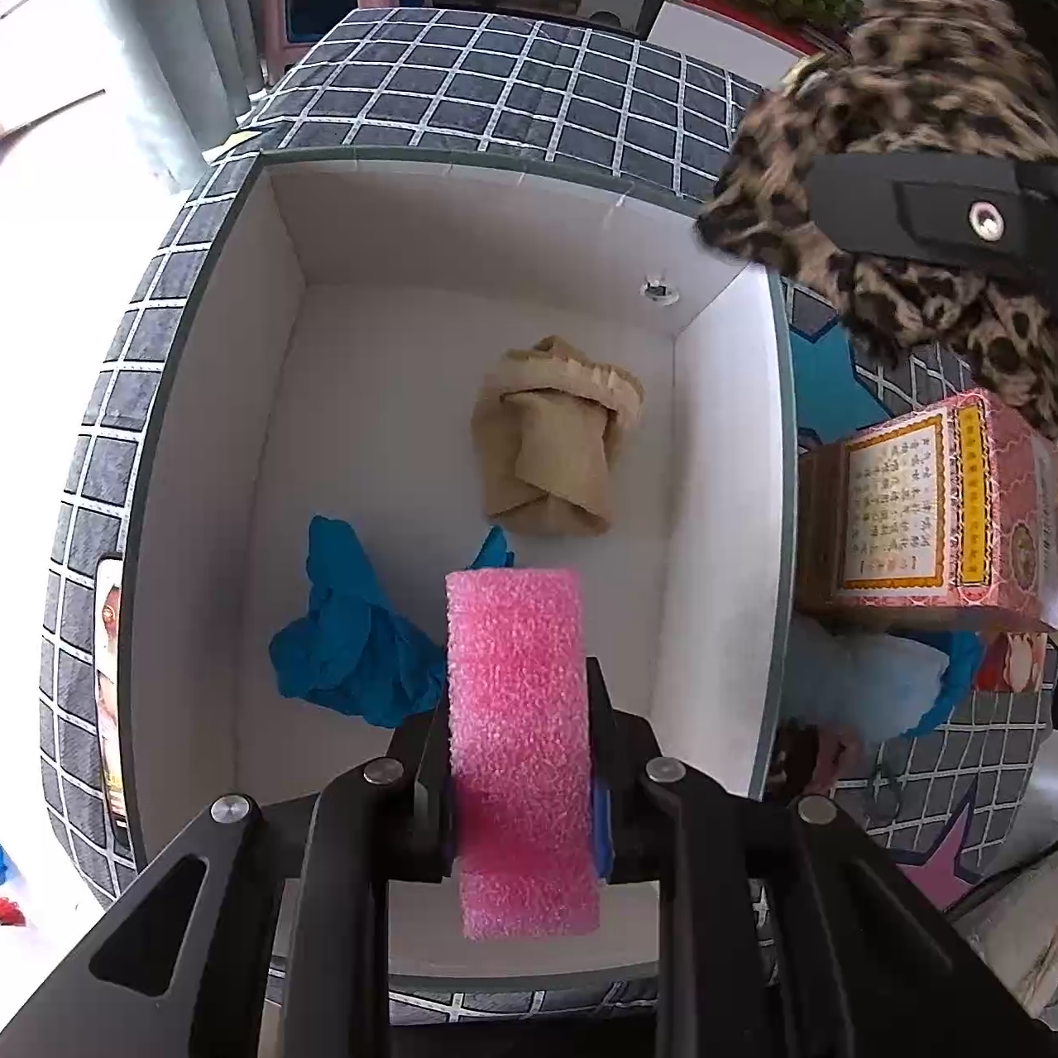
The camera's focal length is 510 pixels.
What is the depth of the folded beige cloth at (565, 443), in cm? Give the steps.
Actual size ≈ 6.4 cm
Edges: (472, 417), (617, 458)
Size in the image = √((617 − 472)² + (458 − 417)²) = 151 px
Depth = focal length × actual size / size in the image = 510 × 6.4 / 151 = 21.6 cm
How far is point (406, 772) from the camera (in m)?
0.078
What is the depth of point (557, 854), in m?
0.075
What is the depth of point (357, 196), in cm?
15.6
